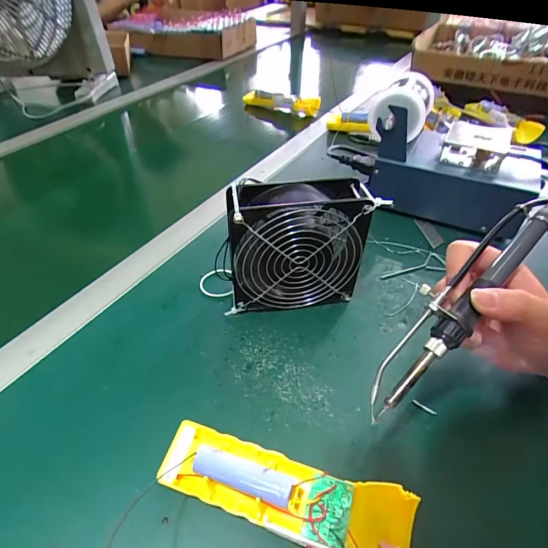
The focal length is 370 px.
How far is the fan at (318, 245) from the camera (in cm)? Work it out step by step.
Edge pixels: (225, 204), (392, 204)
Actual span: about 15.5 cm
Span in pixels = 392 - 225 = 167 px
Distance from the camera = focal length * actual span / span in pixels = 370 * 15.5 / 167 = 34.3 cm
